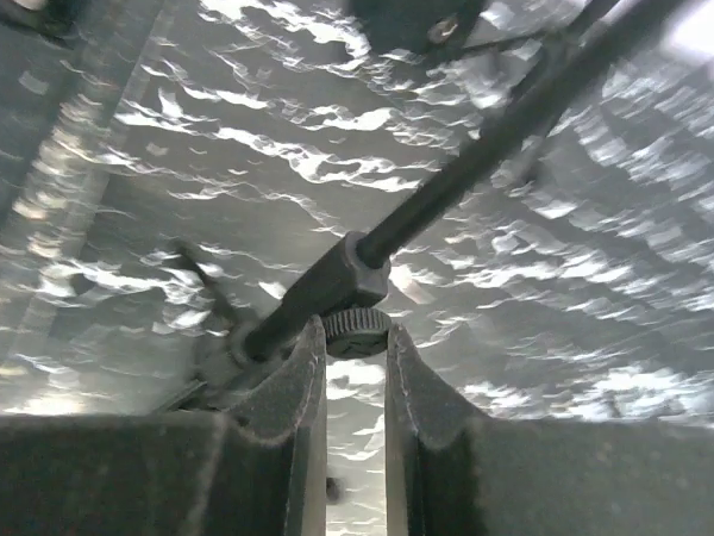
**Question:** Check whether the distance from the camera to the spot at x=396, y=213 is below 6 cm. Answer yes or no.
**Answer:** No.

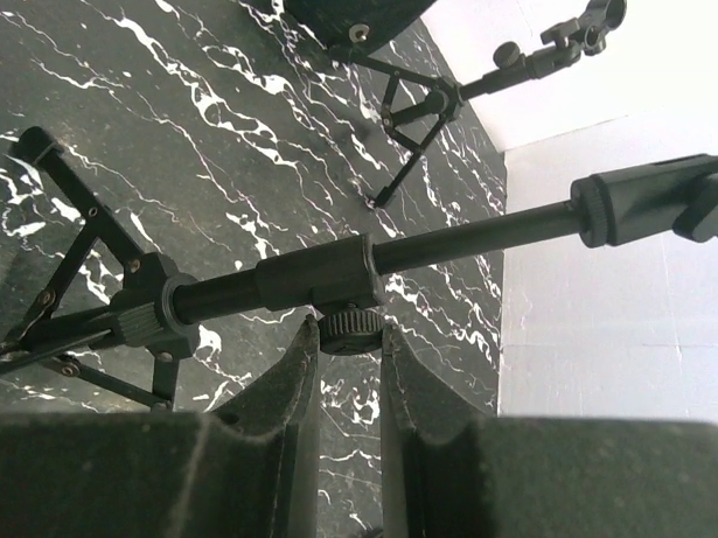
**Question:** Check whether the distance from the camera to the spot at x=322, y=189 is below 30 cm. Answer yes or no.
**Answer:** No.

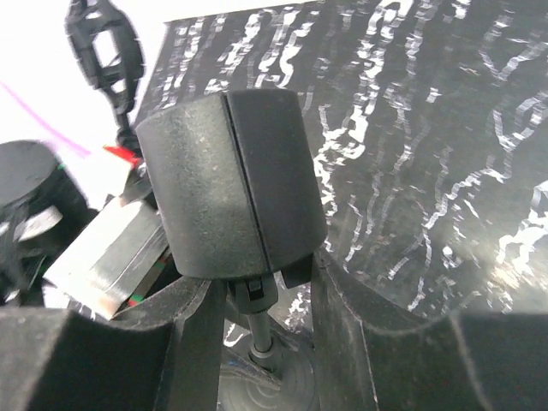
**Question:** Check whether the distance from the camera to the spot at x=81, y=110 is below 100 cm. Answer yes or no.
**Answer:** Yes.

